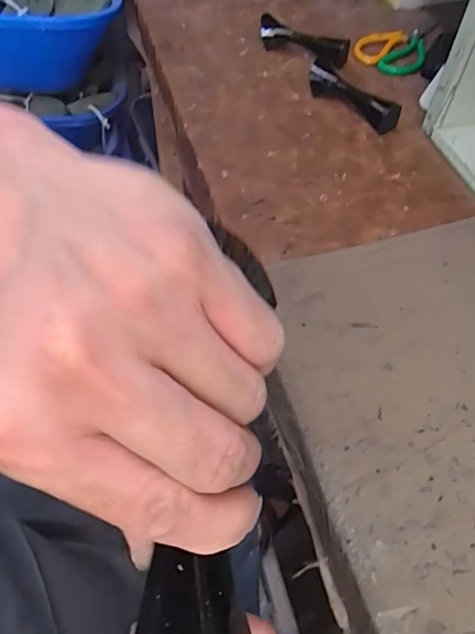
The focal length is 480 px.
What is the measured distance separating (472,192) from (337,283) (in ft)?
0.71

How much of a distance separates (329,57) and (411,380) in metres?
0.49

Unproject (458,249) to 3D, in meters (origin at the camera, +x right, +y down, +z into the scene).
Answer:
(0.229, -0.069, 0.502)

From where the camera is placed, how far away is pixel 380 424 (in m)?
0.40

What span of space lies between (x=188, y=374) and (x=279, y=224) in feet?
1.41

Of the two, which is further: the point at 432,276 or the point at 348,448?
the point at 432,276

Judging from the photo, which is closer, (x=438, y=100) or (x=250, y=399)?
(x=250, y=399)

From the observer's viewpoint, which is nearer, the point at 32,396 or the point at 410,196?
the point at 32,396

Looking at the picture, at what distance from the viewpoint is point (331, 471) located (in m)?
0.38

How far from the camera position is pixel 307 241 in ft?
1.69

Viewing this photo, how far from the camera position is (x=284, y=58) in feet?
2.33

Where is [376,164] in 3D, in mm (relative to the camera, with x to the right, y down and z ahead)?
(168, -184, 585)

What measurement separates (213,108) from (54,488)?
23.89 inches

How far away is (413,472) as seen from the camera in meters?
0.38

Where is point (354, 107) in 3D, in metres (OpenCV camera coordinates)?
(0.154, -0.275, 0.636)

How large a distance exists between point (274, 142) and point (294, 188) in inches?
3.48

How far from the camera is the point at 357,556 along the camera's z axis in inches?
13.57

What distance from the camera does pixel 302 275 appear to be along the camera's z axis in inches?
19.01

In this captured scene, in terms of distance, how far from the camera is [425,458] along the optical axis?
0.38 m

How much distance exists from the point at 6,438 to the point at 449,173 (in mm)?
588

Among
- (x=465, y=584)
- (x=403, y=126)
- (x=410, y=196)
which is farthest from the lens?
(x=403, y=126)

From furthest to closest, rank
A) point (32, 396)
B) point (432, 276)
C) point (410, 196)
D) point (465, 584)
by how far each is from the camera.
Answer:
point (410, 196) > point (432, 276) > point (465, 584) > point (32, 396)

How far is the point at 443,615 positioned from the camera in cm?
32.5
